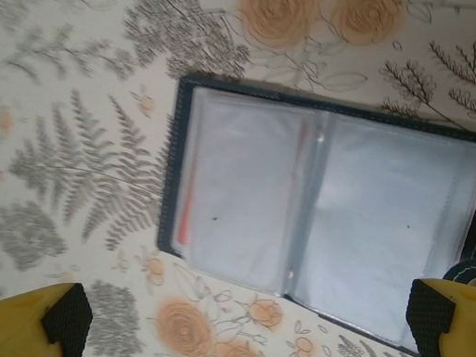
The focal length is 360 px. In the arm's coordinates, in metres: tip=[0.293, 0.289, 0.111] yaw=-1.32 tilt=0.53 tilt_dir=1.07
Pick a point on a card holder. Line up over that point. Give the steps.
Card holder: at (335, 207)
Going straight down, the gripper lands at: (317, 219)
Gap right in the picture: about 0.009 m
Gap up in the picture: about 0.006 m
Picture right, in the arm's axes = (cos(yaw), sin(yaw)) = (cos(-1.32), sin(-1.32)) = (0.248, -0.969)
Picture up, in the arm's axes = (-sin(yaw), cos(yaw)) = (0.969, 0.248)
Move = gap right * picture right + gap up * picture up = 0.009 * (0.248, -0.969) + 0.006 * (0.969, 0.248) = (0.008, -0.007) m
New position = tip + move = (0.293, 0.289) + (0.008, -0.007) = (0.301, 0.282) m
Distance to move = sqrt(0.008^2 + (-0.007)^2) = 0.011 m
Lined up to begin with (within 0.02 m)? 0.011 < 0.02, so yes
